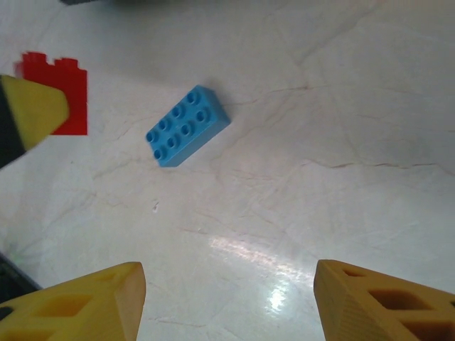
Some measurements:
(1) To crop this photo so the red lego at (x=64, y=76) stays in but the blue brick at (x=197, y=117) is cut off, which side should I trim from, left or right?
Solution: right
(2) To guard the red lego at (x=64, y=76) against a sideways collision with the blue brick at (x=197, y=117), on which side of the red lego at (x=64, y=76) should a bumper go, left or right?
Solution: right
